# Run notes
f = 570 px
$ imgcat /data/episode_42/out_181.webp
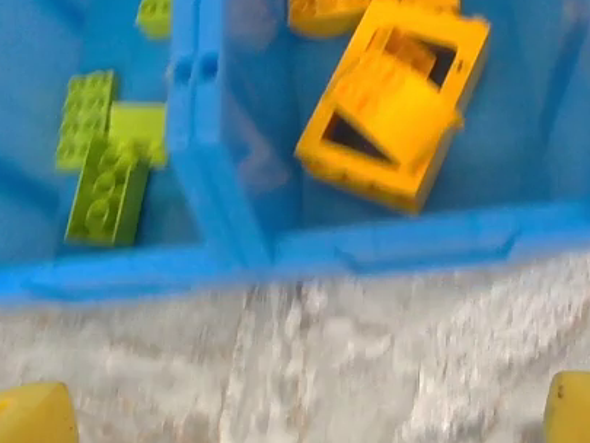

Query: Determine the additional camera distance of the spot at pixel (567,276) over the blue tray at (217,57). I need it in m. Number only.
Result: 0.046
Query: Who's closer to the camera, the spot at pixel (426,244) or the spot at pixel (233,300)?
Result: spot at pixel (426,244)
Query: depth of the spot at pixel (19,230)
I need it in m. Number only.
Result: 0.314
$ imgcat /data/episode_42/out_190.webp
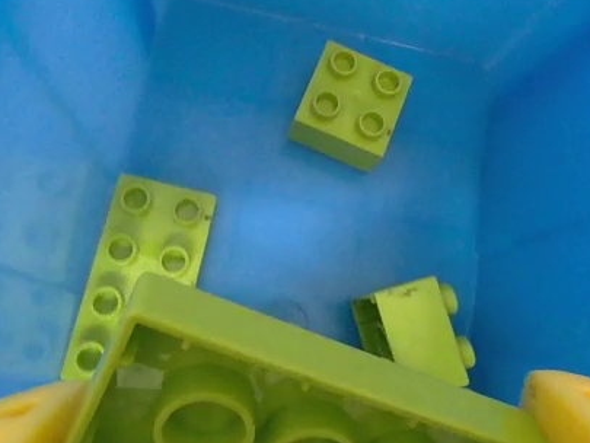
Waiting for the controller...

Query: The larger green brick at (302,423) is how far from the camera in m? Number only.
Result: 0.080
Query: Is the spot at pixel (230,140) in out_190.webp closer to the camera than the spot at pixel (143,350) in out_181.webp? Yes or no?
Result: yes
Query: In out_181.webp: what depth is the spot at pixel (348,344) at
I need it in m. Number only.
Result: 0.281
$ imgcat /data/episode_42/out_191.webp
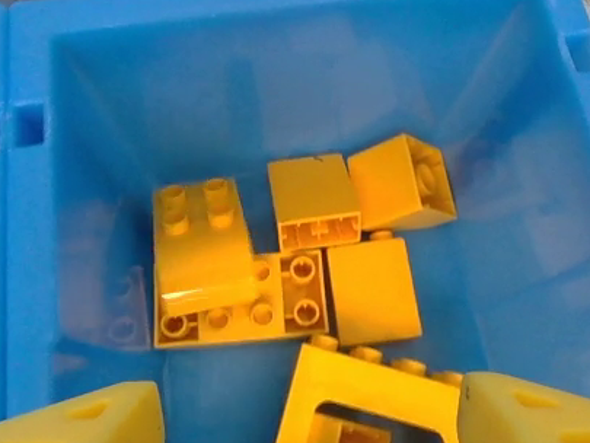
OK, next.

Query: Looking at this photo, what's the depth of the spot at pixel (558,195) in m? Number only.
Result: 0.160
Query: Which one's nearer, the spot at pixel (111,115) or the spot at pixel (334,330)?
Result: spot at pixel (111,115)
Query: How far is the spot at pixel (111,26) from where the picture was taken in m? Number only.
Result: 0.143
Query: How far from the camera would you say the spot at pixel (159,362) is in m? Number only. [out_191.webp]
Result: 0.216
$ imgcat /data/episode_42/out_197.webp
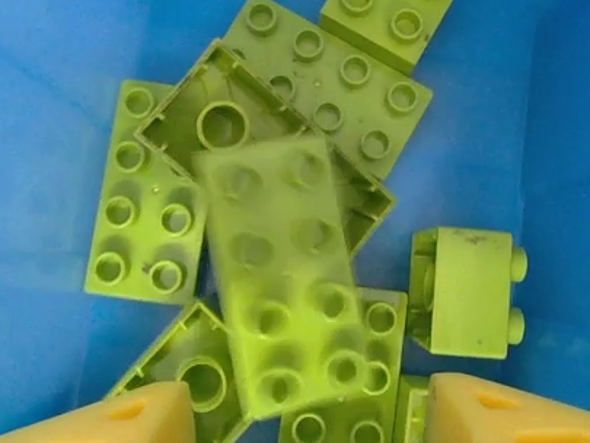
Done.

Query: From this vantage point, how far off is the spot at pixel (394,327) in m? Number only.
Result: 0.158
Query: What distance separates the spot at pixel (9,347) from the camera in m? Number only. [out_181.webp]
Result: 0.332
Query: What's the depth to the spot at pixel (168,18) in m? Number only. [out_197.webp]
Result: 0.178
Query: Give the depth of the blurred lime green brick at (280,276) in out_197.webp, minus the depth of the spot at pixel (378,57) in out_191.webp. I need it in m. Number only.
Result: -0.050
